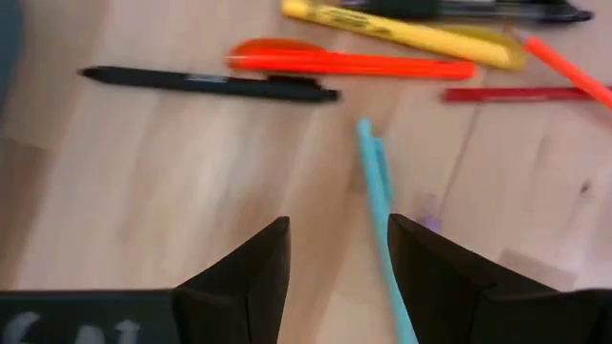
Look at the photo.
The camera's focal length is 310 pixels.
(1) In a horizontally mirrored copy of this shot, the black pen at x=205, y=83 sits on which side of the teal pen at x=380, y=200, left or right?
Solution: right
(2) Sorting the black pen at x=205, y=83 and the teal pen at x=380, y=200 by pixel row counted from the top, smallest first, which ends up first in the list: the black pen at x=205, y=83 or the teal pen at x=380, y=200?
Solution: the black pen
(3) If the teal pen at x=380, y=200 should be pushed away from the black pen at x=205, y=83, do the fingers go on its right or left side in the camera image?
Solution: left
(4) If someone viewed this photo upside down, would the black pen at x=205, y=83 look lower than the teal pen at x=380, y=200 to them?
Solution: yes
